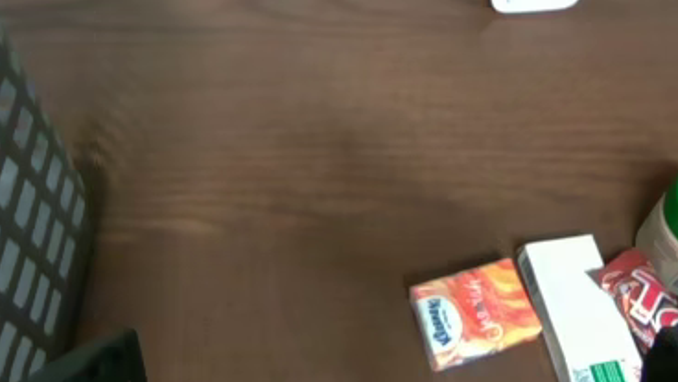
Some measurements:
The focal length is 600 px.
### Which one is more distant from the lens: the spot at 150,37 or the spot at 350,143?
Ranking the spot at 150,37 and the spot at 350,143 by depth, the farther comes out as the spot at 150,37.

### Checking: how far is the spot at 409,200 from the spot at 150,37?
The distance separating the spot at 409,200 and the spot at 150,37 is roughly 30.0 cm.

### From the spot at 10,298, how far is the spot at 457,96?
Going straight from the spot at 10,298 to the spot at 457,96 covers 35.3 cm.

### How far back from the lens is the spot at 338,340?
From the lens, the spot at 338,340 is about 41.3 cm away.

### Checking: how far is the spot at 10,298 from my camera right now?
Along the camera's viewing axis, the spot at 10,298 is 33.1 cm out.

